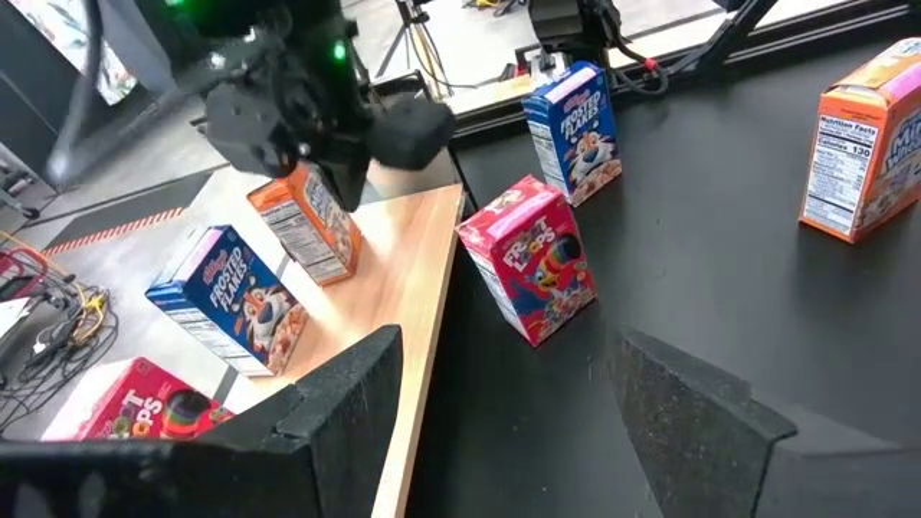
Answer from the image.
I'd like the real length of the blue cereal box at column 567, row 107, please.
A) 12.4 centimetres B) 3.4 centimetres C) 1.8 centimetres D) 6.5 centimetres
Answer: A
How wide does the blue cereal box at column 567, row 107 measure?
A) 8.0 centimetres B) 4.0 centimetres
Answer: A
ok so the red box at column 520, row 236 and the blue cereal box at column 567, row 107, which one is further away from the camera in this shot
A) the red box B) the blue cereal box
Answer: B
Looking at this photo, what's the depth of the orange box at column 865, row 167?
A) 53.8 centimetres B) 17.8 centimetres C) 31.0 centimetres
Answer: C
